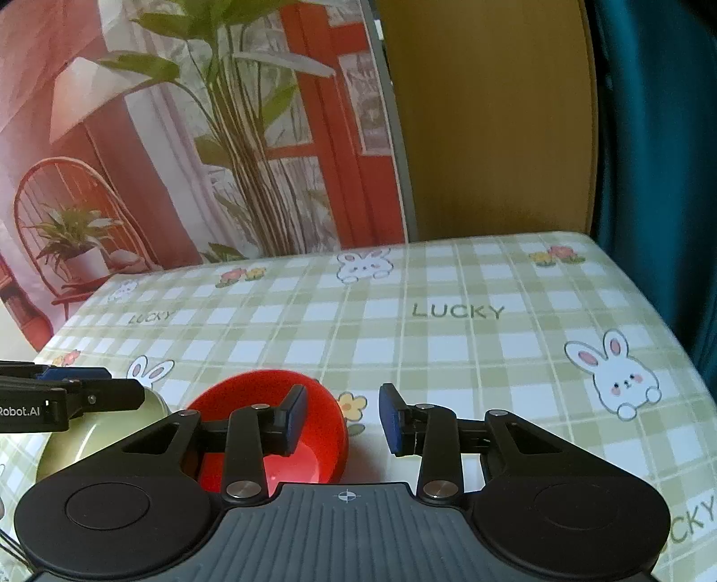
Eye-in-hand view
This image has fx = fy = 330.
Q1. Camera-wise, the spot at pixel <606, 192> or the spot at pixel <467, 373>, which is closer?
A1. spot at pixel <467, 373>

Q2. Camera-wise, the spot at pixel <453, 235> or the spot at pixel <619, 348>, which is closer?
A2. spot at pixel <619, 348>

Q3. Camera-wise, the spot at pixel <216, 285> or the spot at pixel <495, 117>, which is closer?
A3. spot at pixel <495, 117>

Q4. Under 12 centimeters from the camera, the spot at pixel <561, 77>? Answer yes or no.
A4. no

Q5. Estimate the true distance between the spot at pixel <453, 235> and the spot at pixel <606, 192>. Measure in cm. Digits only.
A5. 26.6

